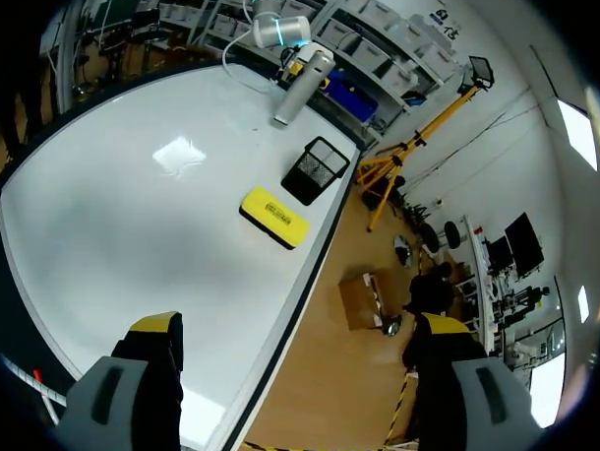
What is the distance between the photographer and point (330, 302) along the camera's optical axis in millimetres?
1254

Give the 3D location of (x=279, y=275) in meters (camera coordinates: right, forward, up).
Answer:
(-0.030, 0.300, -0.073)

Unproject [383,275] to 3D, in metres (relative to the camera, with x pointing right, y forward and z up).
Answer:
(0.634, 1.464, -0.378)

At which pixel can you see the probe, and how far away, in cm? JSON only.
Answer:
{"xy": [297, 84], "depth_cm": 36.2}

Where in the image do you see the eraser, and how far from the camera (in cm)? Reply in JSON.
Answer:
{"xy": [274, 217], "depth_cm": 31.3}

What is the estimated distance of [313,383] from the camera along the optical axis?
928mm

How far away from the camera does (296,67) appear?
13.49 inches

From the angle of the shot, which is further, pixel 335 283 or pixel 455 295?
pixel 455 295

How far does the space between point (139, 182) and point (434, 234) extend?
2125 mm

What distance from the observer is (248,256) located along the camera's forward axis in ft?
0.943

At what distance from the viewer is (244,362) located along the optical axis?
0.693 ft

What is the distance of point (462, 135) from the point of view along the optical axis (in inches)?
66.63

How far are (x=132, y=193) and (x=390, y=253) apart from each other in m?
1.983

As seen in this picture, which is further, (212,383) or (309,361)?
(309,361)

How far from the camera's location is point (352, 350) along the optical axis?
1.156 m

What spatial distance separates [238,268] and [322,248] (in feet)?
0.516

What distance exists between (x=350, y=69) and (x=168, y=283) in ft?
7.534

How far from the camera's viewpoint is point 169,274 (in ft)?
0.712

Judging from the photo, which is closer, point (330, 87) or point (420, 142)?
point (420, 142)

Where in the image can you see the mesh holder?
[316, 169]
